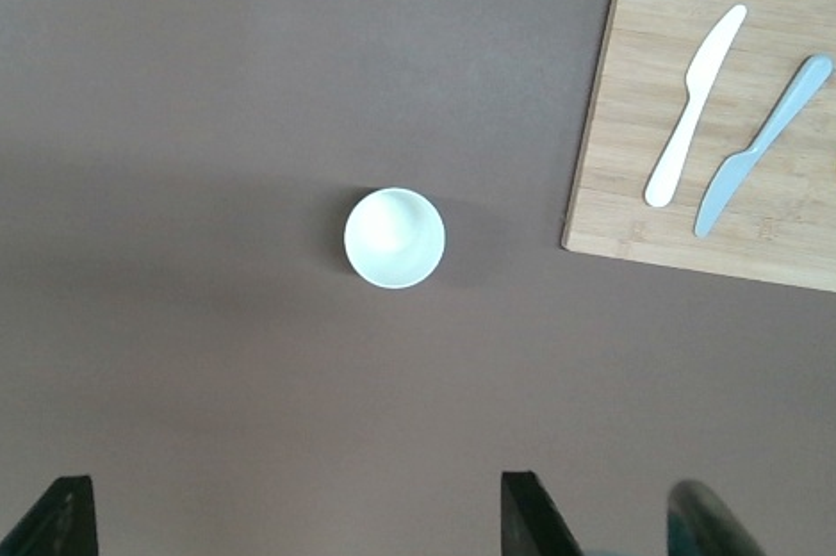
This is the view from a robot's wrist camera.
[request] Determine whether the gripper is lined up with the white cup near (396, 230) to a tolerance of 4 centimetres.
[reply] No
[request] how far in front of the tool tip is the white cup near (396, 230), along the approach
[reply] 42.9 centimetres.
